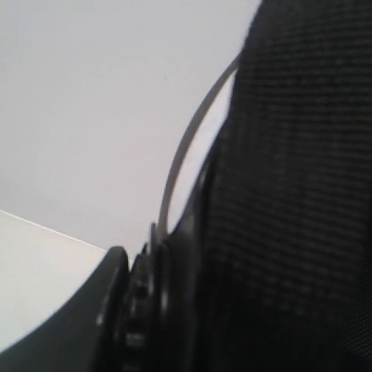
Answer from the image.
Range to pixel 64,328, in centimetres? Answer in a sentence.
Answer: Seen from the camera, pixel 64,328 lies at a depth of 7.3 centimetres.
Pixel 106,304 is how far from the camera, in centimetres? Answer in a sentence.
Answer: The distance between the camera and pixel 106,304 comes out to 8.2 centimetres.
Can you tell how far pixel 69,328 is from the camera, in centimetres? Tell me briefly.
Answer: Looking through the camera, pixel 69,328 is about 7.3 centimetres away.
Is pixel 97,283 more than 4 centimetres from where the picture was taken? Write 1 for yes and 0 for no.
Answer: 1
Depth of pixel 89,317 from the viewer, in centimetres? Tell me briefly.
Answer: Measured from the camera, pixel 89,317 is 7.7 centimetres away.
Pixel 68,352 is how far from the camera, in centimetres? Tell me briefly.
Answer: Along the camera's viewing axis, pixel 68,352 is 6.5 centimetres out.
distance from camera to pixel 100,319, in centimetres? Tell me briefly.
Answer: Looking through the camera, pixel 100,319 is about 7.7 centimetres away.
